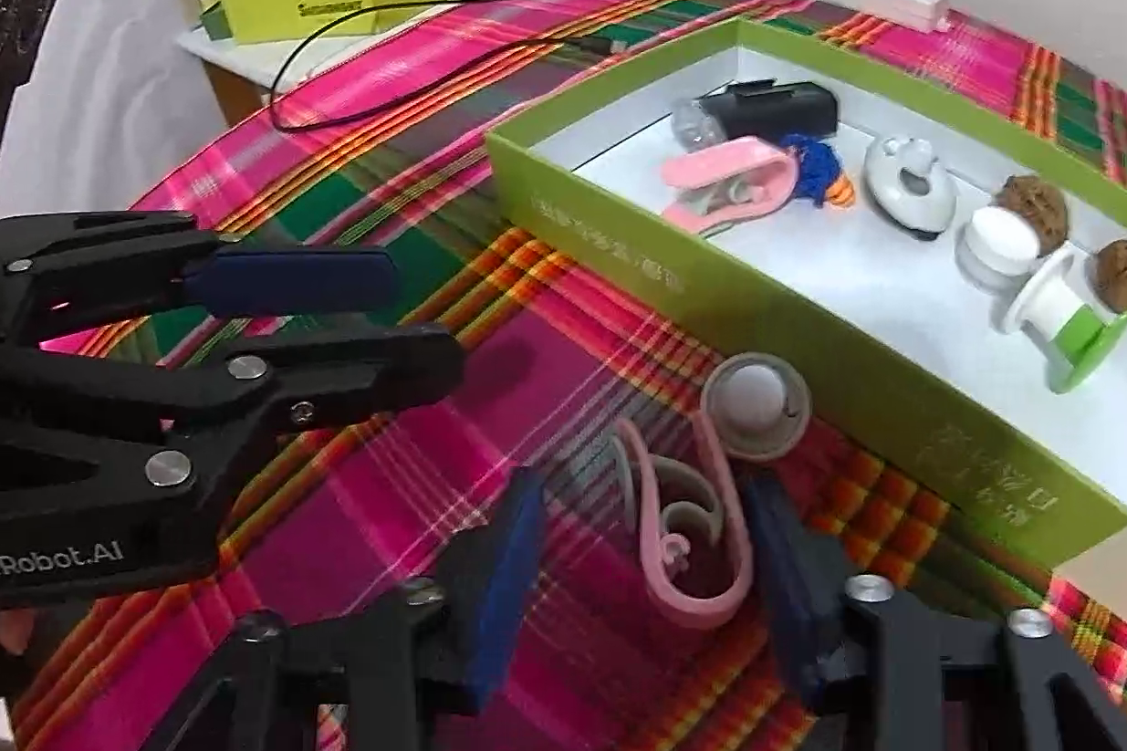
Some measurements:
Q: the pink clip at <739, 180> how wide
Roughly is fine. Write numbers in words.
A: Twenty-five millimetres
